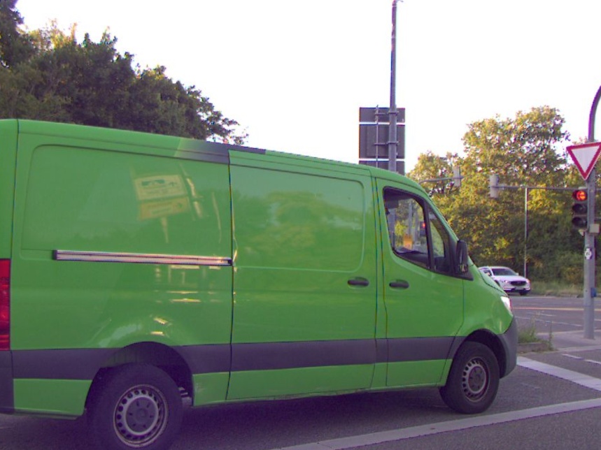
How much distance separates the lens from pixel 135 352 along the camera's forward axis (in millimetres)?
5050

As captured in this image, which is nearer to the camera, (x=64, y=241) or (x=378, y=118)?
(x=64, y=241)

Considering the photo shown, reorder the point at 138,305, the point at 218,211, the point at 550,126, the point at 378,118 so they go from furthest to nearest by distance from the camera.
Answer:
the point at 550,126, the point at 378,118, the point at 218,211, the point at 138,305

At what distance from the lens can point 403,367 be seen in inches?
256

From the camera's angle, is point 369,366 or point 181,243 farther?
point 369,366

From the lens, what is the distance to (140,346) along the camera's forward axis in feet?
16.6

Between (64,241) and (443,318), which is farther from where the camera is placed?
(443,318)

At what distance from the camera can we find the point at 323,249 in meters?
5.94

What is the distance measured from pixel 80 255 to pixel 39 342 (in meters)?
0.62

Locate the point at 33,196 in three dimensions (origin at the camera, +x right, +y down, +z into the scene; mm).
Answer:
(-1773, -184, 4421)

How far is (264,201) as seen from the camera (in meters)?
5.61

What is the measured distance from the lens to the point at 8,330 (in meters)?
4.22

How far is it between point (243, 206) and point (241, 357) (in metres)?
1.13

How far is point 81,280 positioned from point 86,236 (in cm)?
30

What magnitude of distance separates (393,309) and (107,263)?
2.79 metres

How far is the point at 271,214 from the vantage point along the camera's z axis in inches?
220

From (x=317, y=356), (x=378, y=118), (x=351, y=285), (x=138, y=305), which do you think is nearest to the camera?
(x=138, y=305)

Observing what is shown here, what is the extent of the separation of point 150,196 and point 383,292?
2421 millimetres

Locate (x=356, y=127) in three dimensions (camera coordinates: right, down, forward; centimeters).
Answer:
(256, -443, 3359)

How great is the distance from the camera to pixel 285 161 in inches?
227

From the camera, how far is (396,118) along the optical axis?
33710mm

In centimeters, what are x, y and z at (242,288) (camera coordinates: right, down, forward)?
(-46, 48, 536)

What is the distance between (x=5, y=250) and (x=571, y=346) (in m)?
10.7
